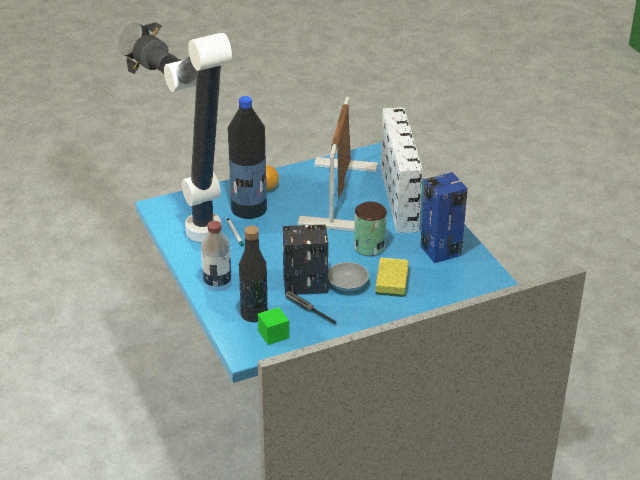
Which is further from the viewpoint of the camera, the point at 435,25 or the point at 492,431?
the point at 435,25

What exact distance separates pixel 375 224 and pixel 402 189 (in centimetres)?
11.8

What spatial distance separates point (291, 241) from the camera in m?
2.80

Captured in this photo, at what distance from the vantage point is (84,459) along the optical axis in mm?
3316

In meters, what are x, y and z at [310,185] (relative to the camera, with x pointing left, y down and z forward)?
(0.024, -0.137, 3.220)

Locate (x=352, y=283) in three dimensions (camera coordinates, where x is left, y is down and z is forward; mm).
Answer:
(-74, 99, 2904)

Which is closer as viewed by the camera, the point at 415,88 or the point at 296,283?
the point at 296,283

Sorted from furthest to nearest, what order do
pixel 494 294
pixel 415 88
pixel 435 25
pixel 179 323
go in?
1. pixel 435 25
2. pixel 415 88
3. pixel 179 323
4. pixel 494 294

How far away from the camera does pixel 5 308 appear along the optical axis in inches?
149.38

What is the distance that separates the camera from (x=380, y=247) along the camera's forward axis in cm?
298.2

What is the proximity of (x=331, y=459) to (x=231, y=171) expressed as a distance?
0.77 meters

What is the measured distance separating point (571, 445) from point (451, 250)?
29.23 inches

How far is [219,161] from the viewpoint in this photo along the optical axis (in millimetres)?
4425

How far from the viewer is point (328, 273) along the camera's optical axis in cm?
289.6

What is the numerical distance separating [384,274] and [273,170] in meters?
0.46

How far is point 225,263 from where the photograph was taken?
9.339 feet

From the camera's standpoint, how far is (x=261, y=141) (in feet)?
9.82
